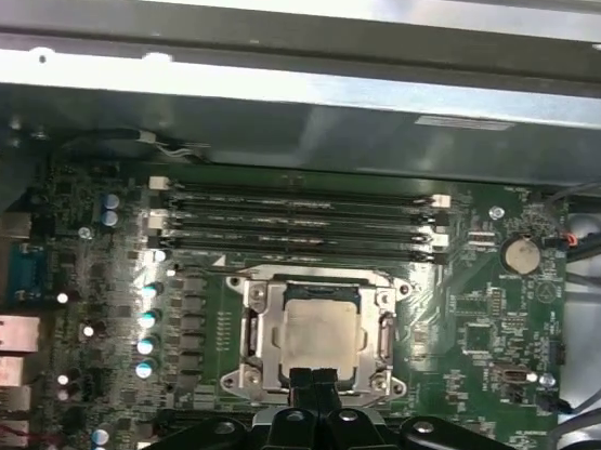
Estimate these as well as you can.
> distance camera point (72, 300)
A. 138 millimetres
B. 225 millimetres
B. 225 millimetres
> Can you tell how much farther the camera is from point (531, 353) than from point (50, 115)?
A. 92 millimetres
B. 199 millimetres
A. 92 millimetres
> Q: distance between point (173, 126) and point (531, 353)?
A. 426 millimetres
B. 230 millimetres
B. 230 millimetres
